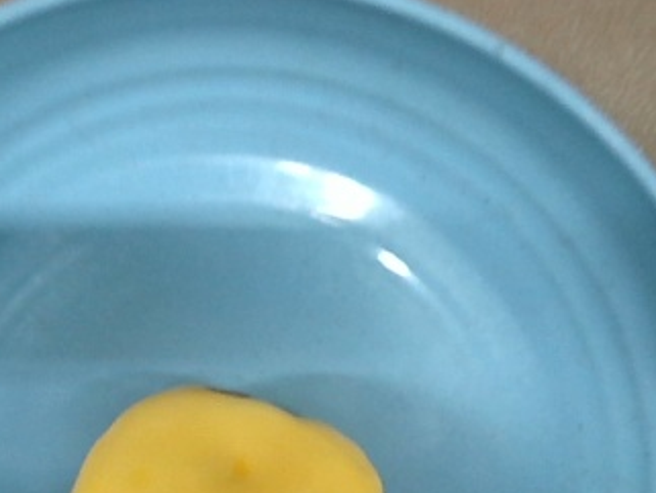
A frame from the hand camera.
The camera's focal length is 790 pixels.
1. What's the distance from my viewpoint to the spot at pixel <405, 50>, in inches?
5.7 in
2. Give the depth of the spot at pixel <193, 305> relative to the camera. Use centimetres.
16.0 cm
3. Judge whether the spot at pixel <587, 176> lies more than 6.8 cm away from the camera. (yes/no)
Yes
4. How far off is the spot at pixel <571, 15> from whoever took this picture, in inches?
6.4 in
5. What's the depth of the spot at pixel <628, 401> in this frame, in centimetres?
15.4 cm
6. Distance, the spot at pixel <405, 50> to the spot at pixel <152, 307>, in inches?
2.8 in
